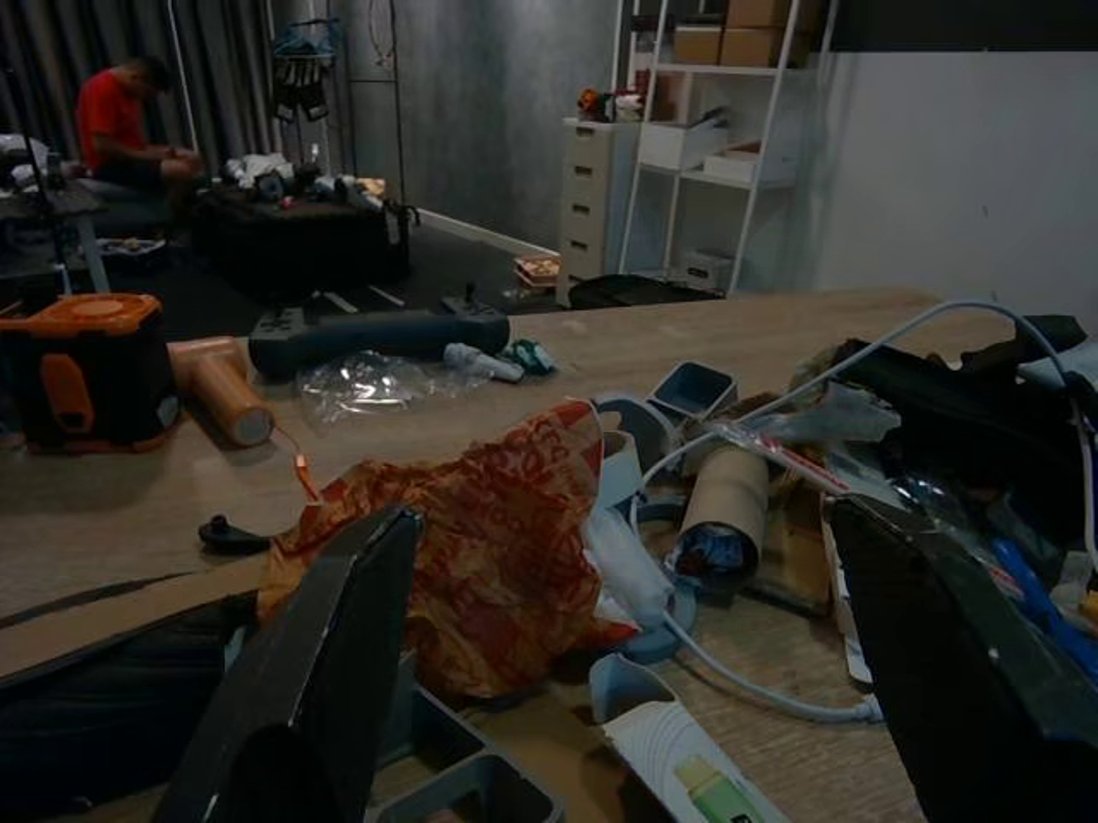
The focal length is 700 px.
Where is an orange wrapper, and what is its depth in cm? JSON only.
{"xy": [491, 547], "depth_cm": 28.2}
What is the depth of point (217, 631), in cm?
25.6
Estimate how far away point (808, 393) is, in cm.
38.7
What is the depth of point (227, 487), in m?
0.406
